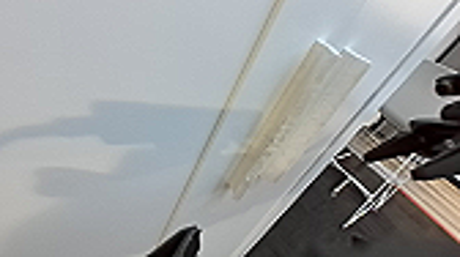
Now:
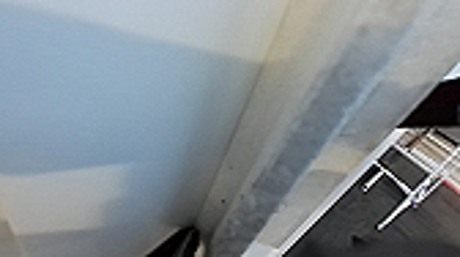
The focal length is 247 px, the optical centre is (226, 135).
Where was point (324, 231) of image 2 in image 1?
[297, 227]
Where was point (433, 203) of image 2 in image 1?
[390, 209]
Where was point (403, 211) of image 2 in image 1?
[366, 215]
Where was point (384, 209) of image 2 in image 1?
[348, 211]
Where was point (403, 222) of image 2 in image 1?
[365, 224]
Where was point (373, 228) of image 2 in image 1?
[338, 227]
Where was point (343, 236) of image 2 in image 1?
[313, 233]
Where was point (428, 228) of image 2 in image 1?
[384, 229]
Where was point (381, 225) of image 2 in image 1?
[346, 225]
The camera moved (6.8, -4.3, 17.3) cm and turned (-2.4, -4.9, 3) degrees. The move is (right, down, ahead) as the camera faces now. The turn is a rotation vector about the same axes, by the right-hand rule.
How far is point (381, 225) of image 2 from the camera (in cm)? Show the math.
Match in image 1: (346, 225)
Lens distortion: small
With the camera's turn undone = (346, 225) rotated by (2.4, 4.9, -3) degrees = (376, 210)
Disparity in y = 210 - 225 = -15 px
Pixels from centre = 210 - 135 = 75 px
Depth = (focal length * move down - pixels from centre * move ahead) / disparity = (247 * (-4.3) - 75 * 17.3) / (-15) = (-1062.1 - 1297.5) / (-15) = -2359.6 / (-15) = 157.3 cm
